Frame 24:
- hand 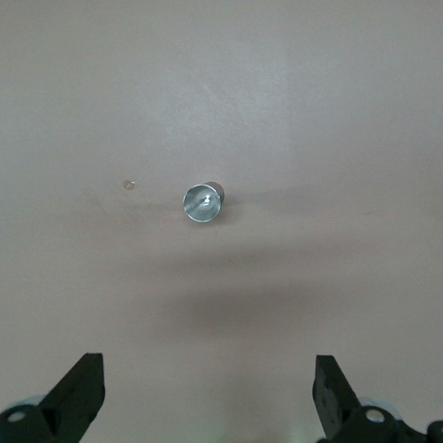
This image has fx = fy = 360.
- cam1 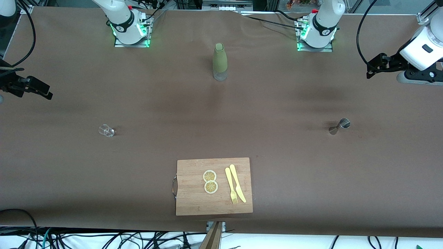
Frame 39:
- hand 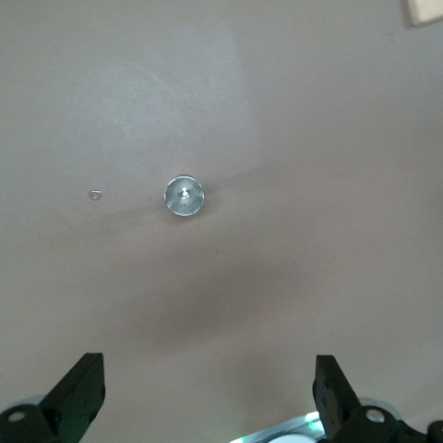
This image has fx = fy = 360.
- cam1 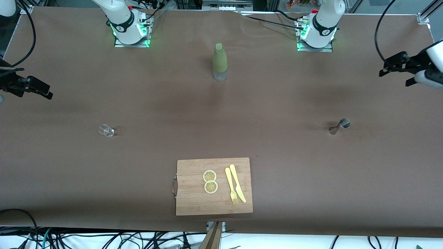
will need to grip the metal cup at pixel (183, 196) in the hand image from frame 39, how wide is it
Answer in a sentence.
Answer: Width-wise, the metal cup at pixel (183, 196) in the hand image from frame 39 comes in at 4.9 cm.
